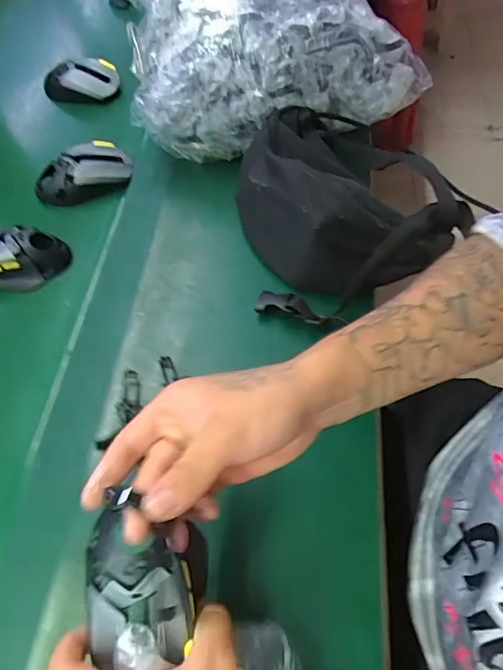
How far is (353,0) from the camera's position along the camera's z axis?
1.681ft

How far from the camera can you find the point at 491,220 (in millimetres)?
384

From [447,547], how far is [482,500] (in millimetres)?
63

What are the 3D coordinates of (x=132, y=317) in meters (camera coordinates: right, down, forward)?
(-0.120, -0.018, 0.484)

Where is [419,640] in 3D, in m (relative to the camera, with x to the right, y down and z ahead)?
(0.141, 0.258, 0.403)

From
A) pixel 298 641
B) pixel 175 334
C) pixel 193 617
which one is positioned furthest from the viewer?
pixel 175 334

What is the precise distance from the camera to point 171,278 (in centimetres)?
51.1

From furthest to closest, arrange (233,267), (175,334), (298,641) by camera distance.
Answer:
1. (233,267)
2. (175,334)
3. (298,641)

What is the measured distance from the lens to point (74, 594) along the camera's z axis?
34.5cm

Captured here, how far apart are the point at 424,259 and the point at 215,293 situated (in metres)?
0.21

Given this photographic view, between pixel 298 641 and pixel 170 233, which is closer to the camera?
pixel 298 641

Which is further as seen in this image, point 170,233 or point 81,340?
point 170,233

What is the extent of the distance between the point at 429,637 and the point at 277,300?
12.73 inches

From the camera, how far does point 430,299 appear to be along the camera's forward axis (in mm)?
354

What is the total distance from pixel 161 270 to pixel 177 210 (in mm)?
95

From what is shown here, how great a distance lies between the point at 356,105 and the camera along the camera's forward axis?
0.55 m

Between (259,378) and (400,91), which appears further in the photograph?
(400,91)

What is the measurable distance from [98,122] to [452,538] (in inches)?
27.14

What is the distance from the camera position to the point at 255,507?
0.38 meters

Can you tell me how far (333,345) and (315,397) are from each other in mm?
41

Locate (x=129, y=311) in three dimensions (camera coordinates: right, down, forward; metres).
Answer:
(-0.125, -0.024, 0.489)

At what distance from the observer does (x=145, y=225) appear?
0.54 meters

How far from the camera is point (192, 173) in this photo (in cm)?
59.8
